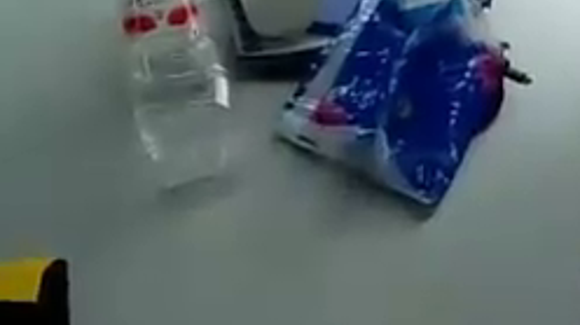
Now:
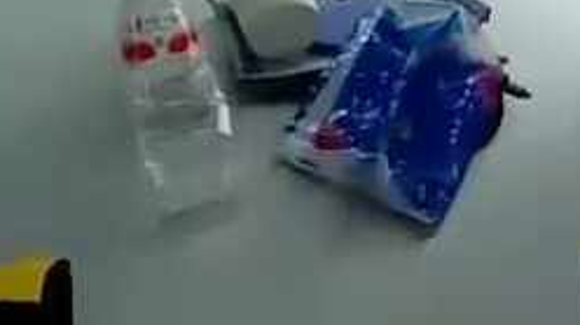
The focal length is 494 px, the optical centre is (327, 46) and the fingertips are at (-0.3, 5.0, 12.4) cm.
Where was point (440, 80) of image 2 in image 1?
[441, 62]
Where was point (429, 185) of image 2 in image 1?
[427, 166]
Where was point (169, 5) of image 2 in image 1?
out of view
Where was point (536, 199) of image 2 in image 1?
[536, 185]
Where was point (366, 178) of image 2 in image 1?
[365, 157]
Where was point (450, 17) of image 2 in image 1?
out of view
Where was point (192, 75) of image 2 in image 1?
[192, 48]
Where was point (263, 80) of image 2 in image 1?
[262, 57]
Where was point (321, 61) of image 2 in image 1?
[321, 40]
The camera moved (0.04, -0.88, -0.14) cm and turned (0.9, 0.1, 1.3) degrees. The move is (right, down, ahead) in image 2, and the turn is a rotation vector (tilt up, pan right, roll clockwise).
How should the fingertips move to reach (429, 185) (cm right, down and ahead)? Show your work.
Same point in image 1: (427, 166)
Lens distortion: too large to triangulate
Depth ~ 27.7 cm
Right of the camera ~ 6.0 cm
Down from the camera ~ 8.2 cm
Offset = (right, down, depth) - fingertips = (6.0, 8.2, 27.7) - (-0.3, 5.0, 12.4) = (6.3, 3.2, 15.3) cm
Would the fingertips close on that exact spot? no
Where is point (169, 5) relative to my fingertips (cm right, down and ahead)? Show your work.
Same point in image 1: out of view, so can't triangulate
Depth ~ 30.8 cm
Right of the camera ~ -10.2 cm
Down from the camera ~ -2.6 cm
Offset = (right, down, depth) - fingertips = (-10.2, -2.6, 30.8) - (-0.3, 5.0, 12.4) = (-9.9, -7.6, 18.4) cm
Would the fingertips close on that exact spot? no
